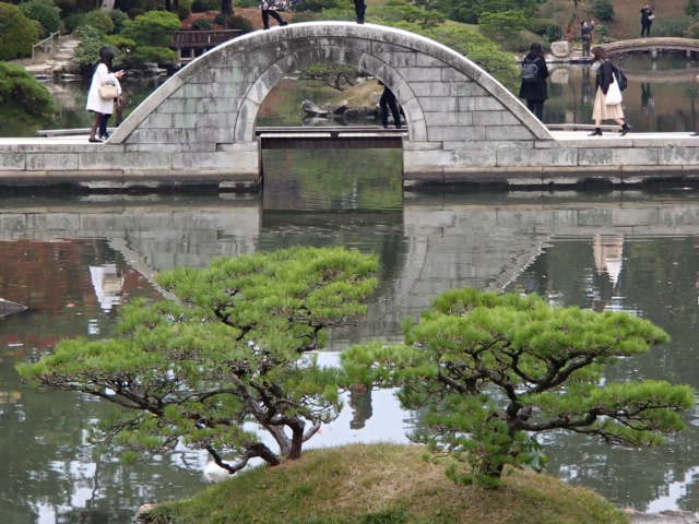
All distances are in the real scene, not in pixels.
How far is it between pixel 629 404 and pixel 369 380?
161 centimetres

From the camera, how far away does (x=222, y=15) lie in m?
58.2

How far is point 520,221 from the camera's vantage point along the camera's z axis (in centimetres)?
2245

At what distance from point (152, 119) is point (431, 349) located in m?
17.3

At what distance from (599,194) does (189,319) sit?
16332 millimetres

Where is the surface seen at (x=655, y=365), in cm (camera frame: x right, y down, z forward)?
(307, 104, 1397)

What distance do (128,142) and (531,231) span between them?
783 cm

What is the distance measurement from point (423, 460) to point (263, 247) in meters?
11.4

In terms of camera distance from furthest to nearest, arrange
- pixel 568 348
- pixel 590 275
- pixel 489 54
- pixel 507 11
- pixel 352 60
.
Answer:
pixel 507 11, pixel 489 54, pixel 352 60, pixel 590 275, pixel 568 348

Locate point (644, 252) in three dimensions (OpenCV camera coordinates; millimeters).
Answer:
(4217, -133, 19875)

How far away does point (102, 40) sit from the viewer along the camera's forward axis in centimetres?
5259

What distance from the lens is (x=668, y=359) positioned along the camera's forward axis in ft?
46.5

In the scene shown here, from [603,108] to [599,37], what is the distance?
4311 centimetres

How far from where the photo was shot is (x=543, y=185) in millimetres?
25328

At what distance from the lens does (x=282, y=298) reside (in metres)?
9.30

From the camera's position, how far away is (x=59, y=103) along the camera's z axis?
4441 centimetres

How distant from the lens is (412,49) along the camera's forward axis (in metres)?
24.6

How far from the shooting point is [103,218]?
22906 mm

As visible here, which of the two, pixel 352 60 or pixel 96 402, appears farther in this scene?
pixel 352 60

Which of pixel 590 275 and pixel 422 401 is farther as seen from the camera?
pixel 590 275

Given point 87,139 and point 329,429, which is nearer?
point 329,429

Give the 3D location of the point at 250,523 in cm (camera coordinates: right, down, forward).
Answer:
(-64, 170, 906)

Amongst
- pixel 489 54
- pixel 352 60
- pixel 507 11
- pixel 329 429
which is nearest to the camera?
pixel 329 429
